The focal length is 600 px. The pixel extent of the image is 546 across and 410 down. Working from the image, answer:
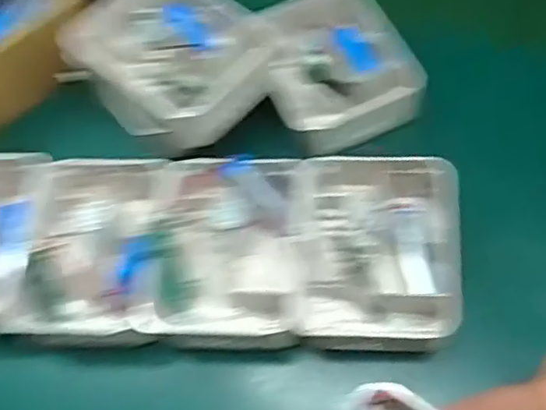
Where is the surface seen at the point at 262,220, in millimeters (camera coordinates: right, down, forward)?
(-6, 11, 411)

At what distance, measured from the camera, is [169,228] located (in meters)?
0.40

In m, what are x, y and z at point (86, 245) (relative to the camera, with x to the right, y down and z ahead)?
(-0.127, 0.028, 0.426)

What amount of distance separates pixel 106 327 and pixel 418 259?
0.21 m

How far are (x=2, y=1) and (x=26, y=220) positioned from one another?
0.794ft

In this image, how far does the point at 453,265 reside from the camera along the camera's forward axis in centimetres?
37.9

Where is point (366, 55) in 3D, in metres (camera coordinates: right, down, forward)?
(0.075, -0.117, 0.466)

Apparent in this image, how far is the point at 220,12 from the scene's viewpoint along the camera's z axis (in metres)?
0.45

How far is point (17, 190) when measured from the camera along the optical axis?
45.1 cm

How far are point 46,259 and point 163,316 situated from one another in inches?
3.63

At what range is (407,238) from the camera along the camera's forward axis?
0.40 m

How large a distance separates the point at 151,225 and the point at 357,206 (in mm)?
139

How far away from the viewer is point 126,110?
18.17 inches

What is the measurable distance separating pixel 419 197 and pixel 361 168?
46 millimetres

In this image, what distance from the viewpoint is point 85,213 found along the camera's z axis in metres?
0.44

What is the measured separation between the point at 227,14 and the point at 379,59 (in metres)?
0.12

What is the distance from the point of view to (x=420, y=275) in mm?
397

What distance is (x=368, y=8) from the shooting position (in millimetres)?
473
